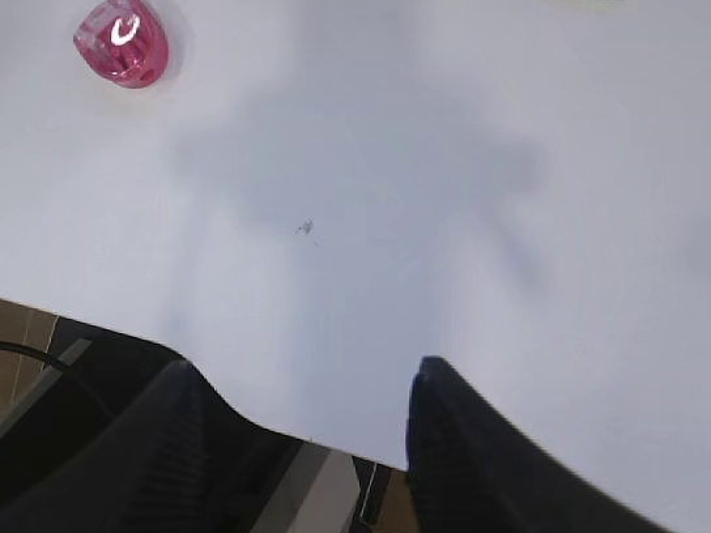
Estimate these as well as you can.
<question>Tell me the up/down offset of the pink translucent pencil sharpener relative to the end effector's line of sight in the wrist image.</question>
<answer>Up 3.6 centimeters</answer>
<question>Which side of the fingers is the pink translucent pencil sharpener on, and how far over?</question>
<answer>Left 7.7 centimeters</answer>
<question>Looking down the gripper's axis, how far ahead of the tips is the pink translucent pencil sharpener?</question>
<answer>Around 20.9 centimeters</answer>
